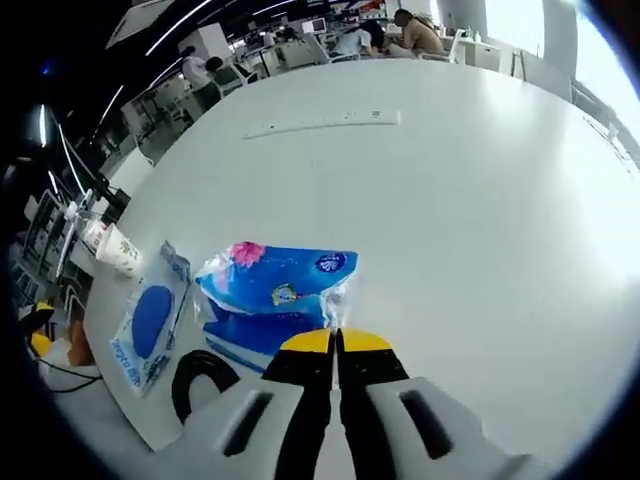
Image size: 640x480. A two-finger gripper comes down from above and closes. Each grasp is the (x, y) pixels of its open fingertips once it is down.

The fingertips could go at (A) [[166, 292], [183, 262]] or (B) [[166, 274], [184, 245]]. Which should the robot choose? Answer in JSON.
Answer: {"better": "B", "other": "finger_hits_object"}

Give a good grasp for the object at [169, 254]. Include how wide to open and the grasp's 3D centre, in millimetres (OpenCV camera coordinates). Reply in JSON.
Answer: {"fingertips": [[167, 270], [182, 247]], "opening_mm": 43, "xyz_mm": [-233, 38, 255]}

